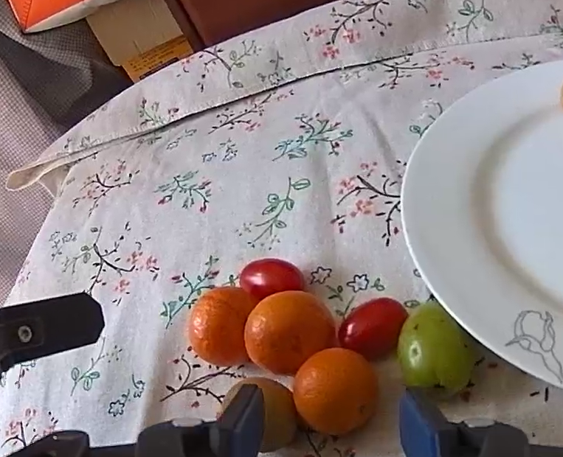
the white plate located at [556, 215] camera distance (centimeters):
20.5
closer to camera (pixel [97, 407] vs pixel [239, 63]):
pixel [97, 407]
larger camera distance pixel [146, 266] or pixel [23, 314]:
pixel [146, 266]
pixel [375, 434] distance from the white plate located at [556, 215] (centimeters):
11.4
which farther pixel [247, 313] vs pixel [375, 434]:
pixel [247, 313]
